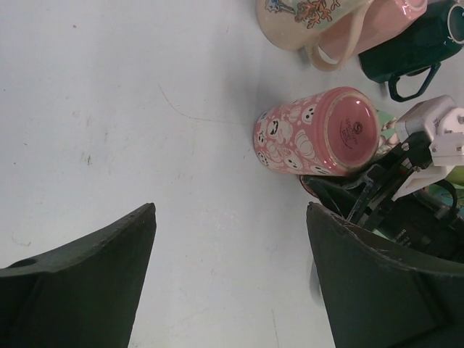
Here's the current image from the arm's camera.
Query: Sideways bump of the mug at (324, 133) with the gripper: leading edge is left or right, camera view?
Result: Right
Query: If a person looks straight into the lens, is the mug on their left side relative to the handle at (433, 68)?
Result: No
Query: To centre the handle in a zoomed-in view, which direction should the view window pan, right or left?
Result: Right
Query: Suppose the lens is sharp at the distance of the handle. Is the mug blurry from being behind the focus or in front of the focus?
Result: In front of the focus
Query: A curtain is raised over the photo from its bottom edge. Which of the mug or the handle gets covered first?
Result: The mug
